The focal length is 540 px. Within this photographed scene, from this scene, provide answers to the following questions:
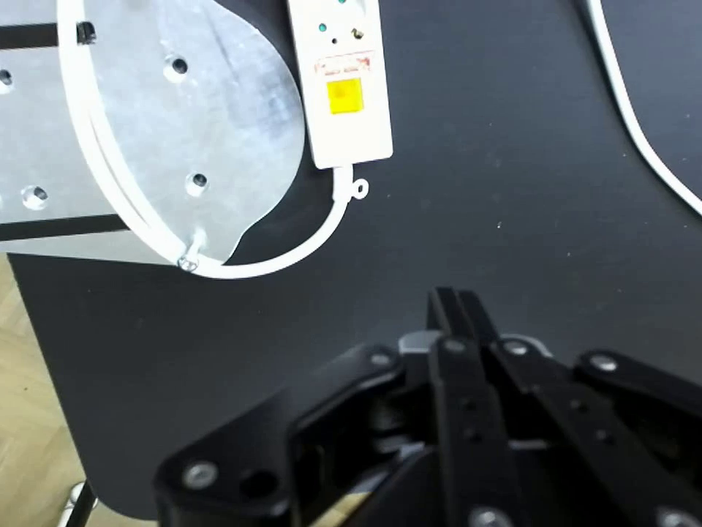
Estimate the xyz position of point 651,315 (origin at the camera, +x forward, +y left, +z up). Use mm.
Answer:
(457, -257, -44)

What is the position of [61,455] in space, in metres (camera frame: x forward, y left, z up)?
(1.335, 0.717, -0.475)

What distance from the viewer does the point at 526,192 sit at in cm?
39.6

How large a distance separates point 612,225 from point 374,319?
199 mm

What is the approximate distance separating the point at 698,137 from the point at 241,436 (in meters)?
0.424

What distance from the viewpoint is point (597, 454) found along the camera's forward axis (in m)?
0.085

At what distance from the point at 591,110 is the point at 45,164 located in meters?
0.362

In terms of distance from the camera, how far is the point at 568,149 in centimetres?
38.6

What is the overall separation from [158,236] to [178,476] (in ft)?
0.940

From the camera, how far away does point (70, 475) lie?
4.473ft

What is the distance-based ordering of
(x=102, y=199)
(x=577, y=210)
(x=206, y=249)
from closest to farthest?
(x=102, y=199), (x=206, y=249), (x=577, y=210)

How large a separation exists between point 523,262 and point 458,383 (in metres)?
0.335

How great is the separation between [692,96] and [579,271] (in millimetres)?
147

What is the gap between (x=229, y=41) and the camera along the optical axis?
0.318 metres

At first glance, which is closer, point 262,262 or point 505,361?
point 505,361

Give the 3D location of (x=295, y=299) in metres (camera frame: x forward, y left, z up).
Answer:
(0.412, 0.043, -0.028)

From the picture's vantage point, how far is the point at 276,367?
1.425 ft

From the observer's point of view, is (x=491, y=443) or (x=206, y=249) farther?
(x=206, y=249)

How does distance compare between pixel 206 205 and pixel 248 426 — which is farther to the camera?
pixel 206 205

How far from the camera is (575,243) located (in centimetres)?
41.9

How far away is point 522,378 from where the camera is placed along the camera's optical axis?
11.5 centimetres

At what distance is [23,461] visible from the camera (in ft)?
4.353

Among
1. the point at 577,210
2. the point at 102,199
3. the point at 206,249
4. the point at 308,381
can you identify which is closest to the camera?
the point at 308,381
